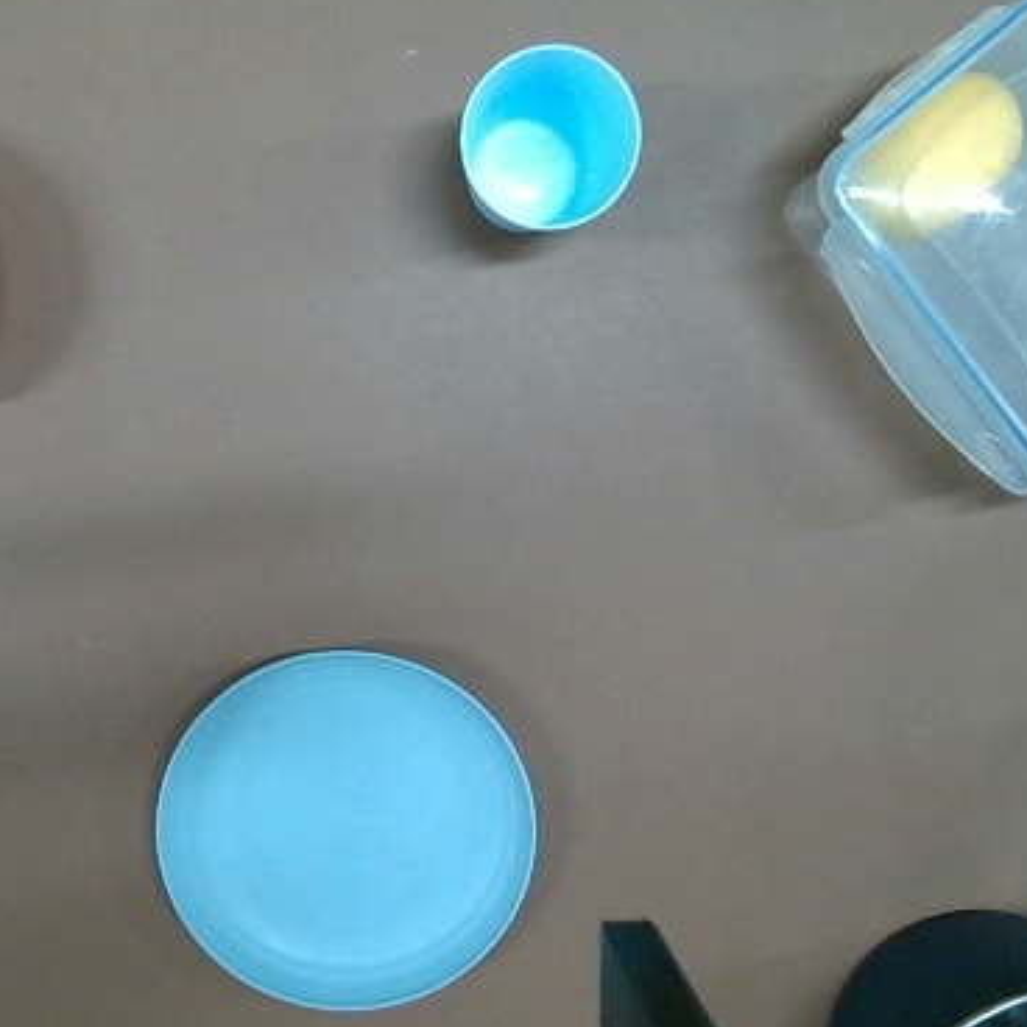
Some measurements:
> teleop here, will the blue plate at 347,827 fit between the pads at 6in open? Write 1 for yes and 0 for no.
0
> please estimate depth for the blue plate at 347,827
585mm
